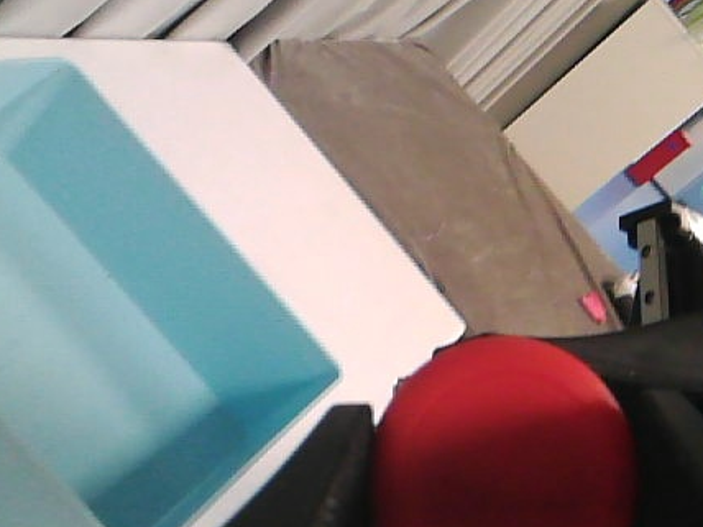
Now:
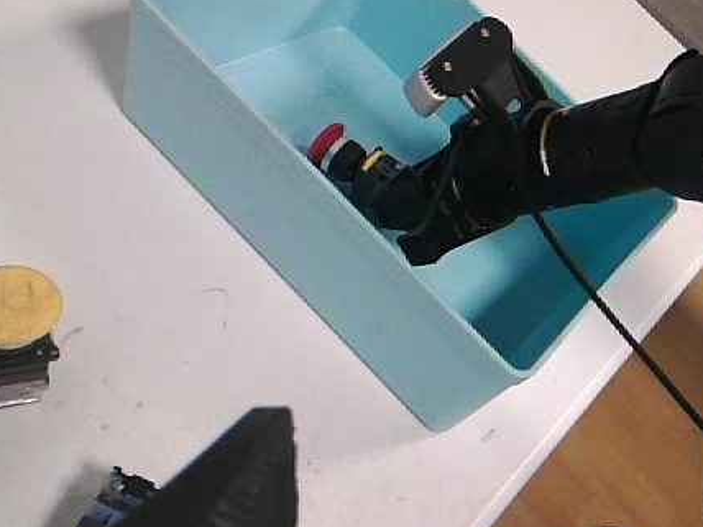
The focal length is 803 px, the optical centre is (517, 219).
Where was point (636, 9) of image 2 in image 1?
[333, 178]
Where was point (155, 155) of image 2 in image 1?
out of view
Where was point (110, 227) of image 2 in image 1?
out of view
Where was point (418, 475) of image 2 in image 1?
out of view
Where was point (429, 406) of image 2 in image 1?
out of view
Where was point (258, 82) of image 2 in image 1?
out of view
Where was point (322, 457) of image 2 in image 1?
out of view
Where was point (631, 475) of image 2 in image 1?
out of view
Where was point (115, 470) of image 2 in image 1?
out of view
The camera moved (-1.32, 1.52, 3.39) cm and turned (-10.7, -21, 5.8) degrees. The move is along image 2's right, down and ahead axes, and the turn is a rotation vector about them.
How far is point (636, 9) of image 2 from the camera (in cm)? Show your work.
Match in image 1: (333, 178)
Lens distortion: small
With the camera's turn undone = (333, 178) rotated by (10.7, 21, -5.8) degrees = (620, 29)
Parallax in y = 29 - 9 = 20 px
Pixels from centre = 29 - 219 = -190 px
Depth = (focal length × move down - pixels from centre × move ahead) / parallax = (803 × 1.52 - (-190) × 3.39) / 20 = (1220.56 - (-644.1)) / 20 = 1864.66 / 20 = 93.2 cm
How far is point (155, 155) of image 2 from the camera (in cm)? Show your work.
Match in image 1: out of view, so can't triangulate
Estimated depth ≈ 49.3 cm
